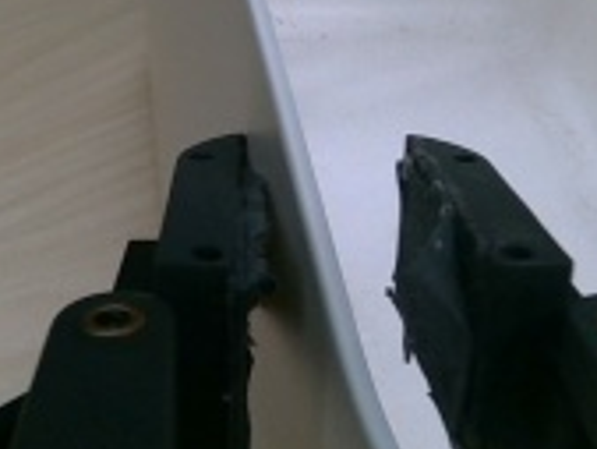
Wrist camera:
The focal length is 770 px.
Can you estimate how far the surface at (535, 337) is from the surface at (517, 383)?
They're about 0.2 inches apart.
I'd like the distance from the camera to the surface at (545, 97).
About 11.8 inches from the camera.
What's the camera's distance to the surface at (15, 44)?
The surface at (15, 44) sits about 11.1 inches away.
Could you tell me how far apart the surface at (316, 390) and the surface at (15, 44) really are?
My estimate is 9.5 inches.
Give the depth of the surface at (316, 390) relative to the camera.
That's 3.4 inches.
